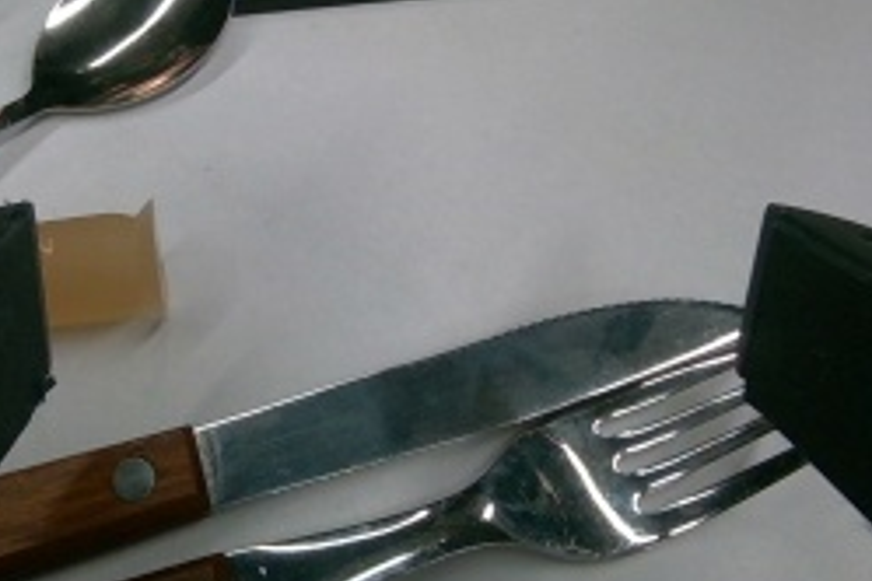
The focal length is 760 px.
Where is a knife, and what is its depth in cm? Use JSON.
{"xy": [61, 509], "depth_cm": 10.7}
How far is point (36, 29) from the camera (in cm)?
17.6
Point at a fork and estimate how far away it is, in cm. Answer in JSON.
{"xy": [579, 481], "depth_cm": 11.9}
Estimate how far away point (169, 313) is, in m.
0.14
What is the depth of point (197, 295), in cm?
13.8
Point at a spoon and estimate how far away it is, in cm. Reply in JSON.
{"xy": [131, 29], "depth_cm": 16.6}
